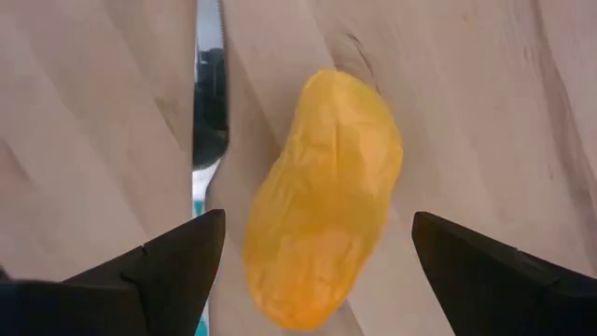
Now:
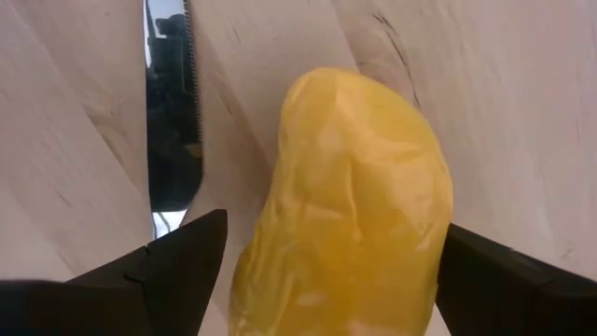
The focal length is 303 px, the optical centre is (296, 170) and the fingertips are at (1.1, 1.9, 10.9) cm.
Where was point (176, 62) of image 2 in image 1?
[211, 79]
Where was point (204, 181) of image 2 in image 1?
[229, 148]
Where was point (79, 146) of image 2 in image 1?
[147, 123]
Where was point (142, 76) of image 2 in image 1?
[190, 84]
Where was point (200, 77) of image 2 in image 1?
[228, 81]
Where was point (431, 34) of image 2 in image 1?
[386, 45]
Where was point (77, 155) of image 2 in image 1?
[145, 129]
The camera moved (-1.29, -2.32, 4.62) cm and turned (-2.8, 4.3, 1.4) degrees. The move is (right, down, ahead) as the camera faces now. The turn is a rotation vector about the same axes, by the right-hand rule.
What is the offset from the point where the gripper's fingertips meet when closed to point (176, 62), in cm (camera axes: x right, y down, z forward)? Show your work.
Same point in image 1: (211, 79)
Lens distortion: small
With the camera's turn undone = (211, 79) rotated by (2.8, -4.3, -1.4) degrees = (182, 63)
Shift in x = 182 - 176 = 6 px, too small to triangulate
Depth by eye ≈ 9.9 cm
Right of the camera = (x - centre x) * depth / focal length = (176 - 296) * 9.9 / 303 = -3.9 cm
Down from the camera = (y - centre y) * depth / focal length = (62 - 170) * 9.9 / 303 = -3.5 cm
Offset = (right, down, depth) - fingertips = (-3.9, -3.5, 9.9) - (1.1, 1.9, 10.9) = (-5.0, -5.4, -1.0) cm
Between the fingers? no
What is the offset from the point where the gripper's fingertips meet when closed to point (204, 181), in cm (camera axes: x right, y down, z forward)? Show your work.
Same point in image 1: (229, 148)
Lens distortion: small
With the camera's turn undone = (229, 148) rotated by (2.8, -4.3, -1.4) degrees = (204, 134)
Shift in y = 134 - 181 = -47 px
Pixels from centre = 134 - 170 = -36 px
Depth = (focal length * move down - pixels from centre * move ahead) / shift = (303 * (-2.32) - (-36) * 4.62) / (-47) = (-702.96 - (-166.32)) / (-47) = -536.64 / (-47) = 11.4 cm
Right of the camera = (x - centre x) * depth / focal length = (204 - 296) * 11.4 / 303 = -3.5 cm
Down from the camera = (y - centre y) * depth / focal length = (181 - 170) * 11.4 / 303 = 0.4 cm
Offset = (right, down, depth) - fingertips = (-3.5, 0.4, 11.4) - (1.1, 1.9, 10.9) = (-4.6, -1.5, 0.5) cm
Between the fingers? maybe
